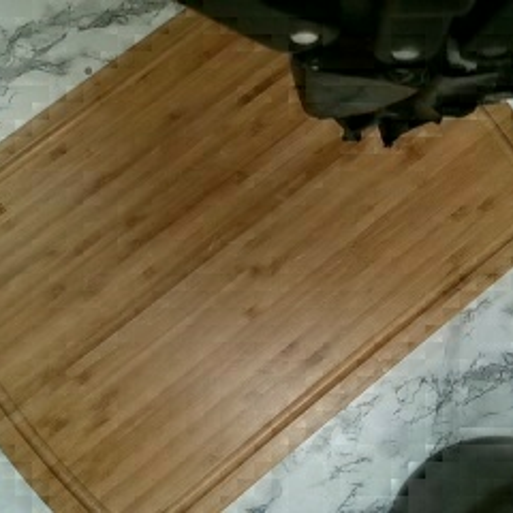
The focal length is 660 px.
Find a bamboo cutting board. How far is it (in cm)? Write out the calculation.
Position in the image: (221, 278)
Endpoints: (102, 69), (348, 403)
Apparent size = sqrt((348 - 102)^2 + (403 - 69)^2) = 415 px
Physical size: about 29.6 cm
Depth = focal length * physical size / apparent size = 660 * 29.6 / 415 = 47.1 cm
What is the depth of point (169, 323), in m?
0.449
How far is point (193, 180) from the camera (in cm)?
46.7
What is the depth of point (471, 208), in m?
0.465
